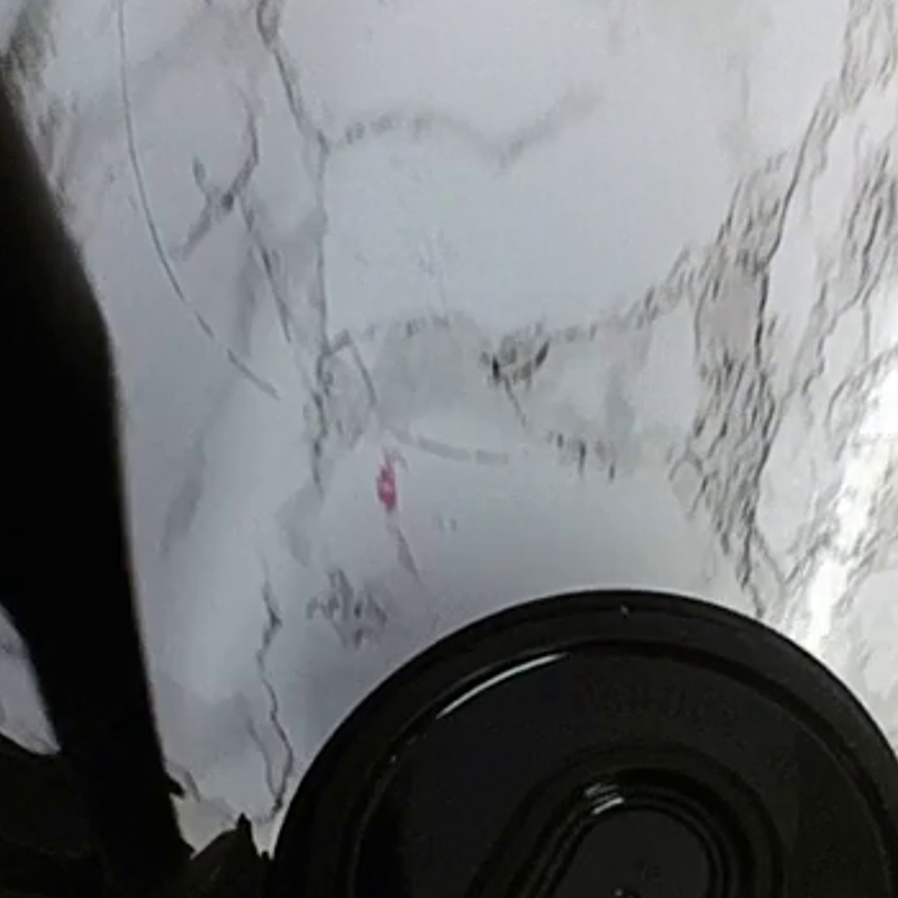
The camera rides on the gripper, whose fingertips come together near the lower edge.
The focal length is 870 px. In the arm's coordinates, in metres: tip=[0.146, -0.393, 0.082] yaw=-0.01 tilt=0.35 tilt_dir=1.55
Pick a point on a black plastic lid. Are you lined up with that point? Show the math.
Black plastic lid: at (614, 812)
Where the gripper would land: (584, 881)
Gap right in the image ≈ 0.003 m
Gap up in the image ≈ 0.016 m
Image right, in the arm's axes = (cos(yaw), sin(yaw)) = (cos(-0.01), sin(-0.01)) = (1.000, -0.010)
Image up, in the arm's axes = (-sin(yaw), cos(yaw)) = (0.010, 1.000)
Move = gap right × image right + gap up × image up = 0.003 × (1.000, -0.010) + 0.016 × (0.010, 1.000) = (0.003, 0.016) m
Goal = tip + move = (0.146, -0.393) + (0.003, 0.016) = (0.149, -0.377) m
Length of the move = √(0.003² + 0.016²) = 0.016 m
Lined up (within 0.02 m)? 0.016 < 0.02, so yes
